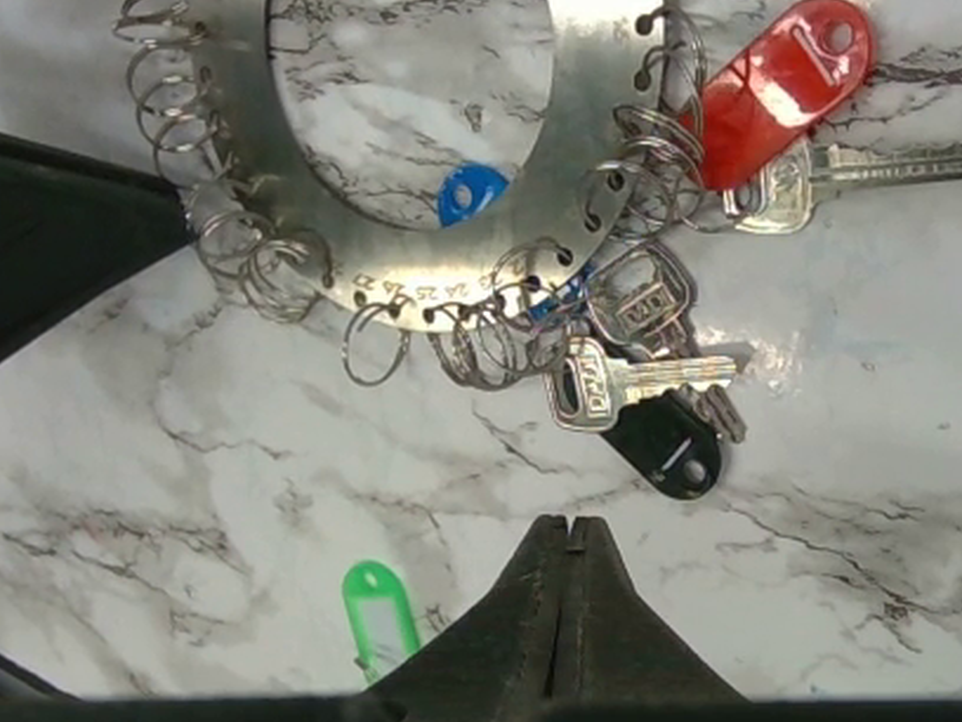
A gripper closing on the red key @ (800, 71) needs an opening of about 2.1 centimetres.
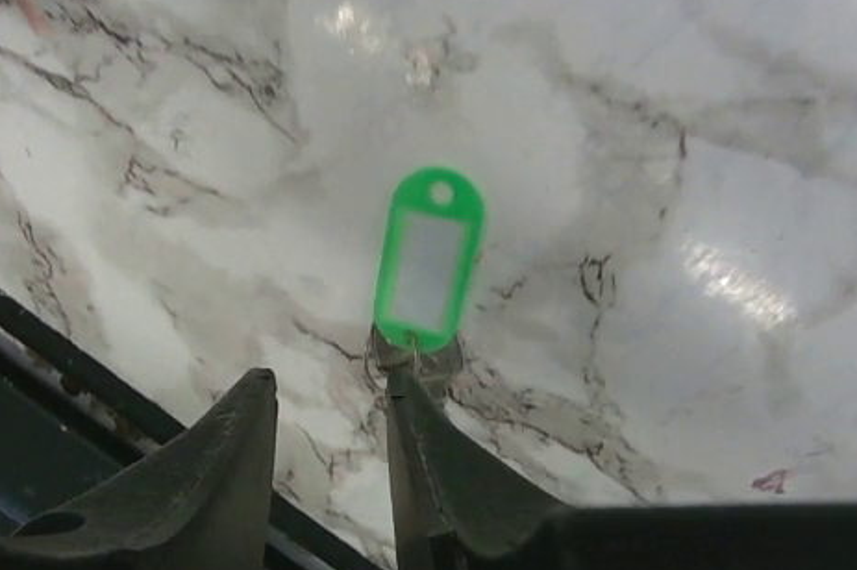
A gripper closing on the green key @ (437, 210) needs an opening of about 2.2 centimetres.
